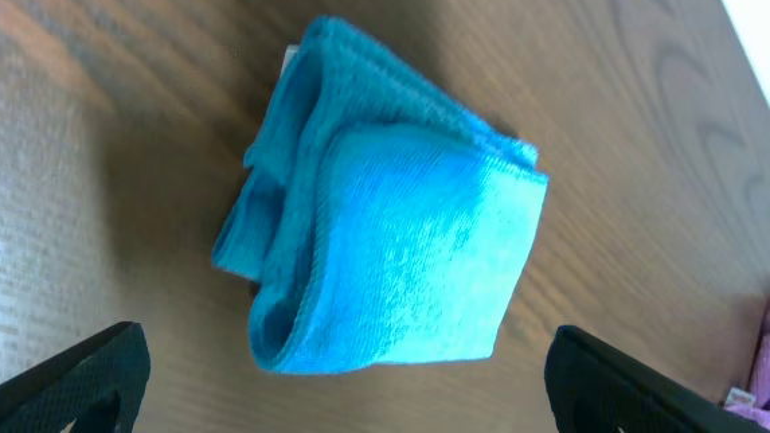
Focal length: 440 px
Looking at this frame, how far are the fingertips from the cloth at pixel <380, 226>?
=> 7.7 centimetres
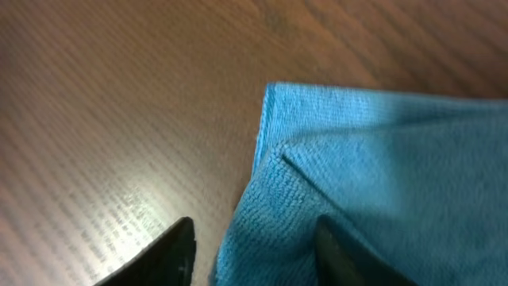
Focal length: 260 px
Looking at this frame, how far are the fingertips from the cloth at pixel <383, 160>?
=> 6.5 centimetres
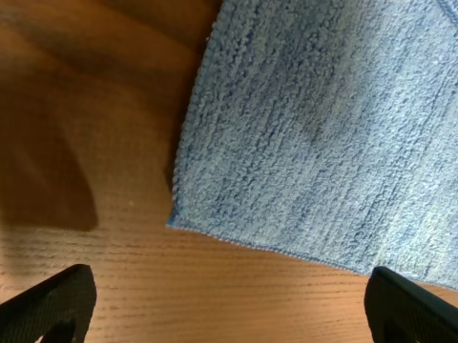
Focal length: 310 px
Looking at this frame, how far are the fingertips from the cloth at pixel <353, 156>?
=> 9.4 centimetres
